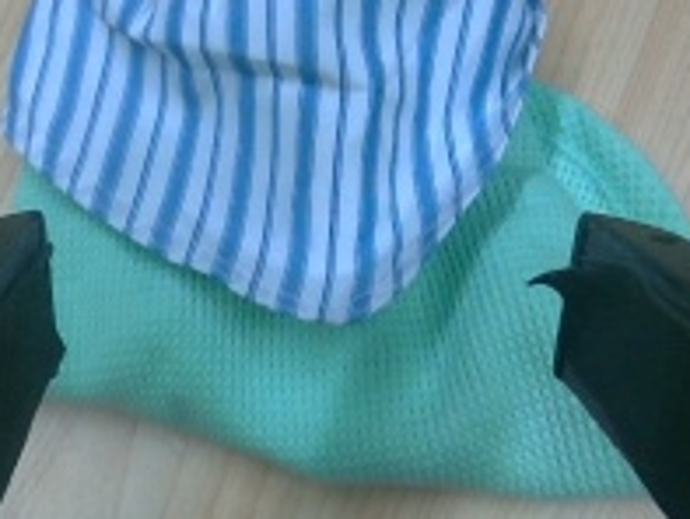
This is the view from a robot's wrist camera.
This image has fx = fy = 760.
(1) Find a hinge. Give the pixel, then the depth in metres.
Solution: I can't tell, because I don't see any hinge.
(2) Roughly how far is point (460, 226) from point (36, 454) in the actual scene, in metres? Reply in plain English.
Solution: Estimated: 0.120 metres.
